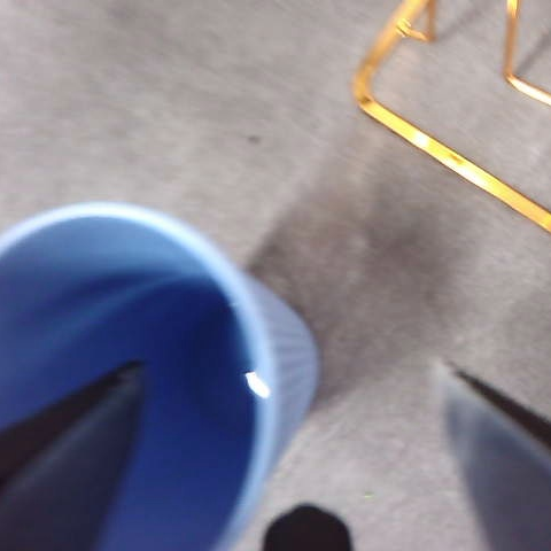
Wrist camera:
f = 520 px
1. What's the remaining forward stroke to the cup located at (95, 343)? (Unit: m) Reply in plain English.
The approach-axis offset between the TCP and the cup located at (95, 343) is 0.023 meters.
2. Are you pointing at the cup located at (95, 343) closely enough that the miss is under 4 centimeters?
nope
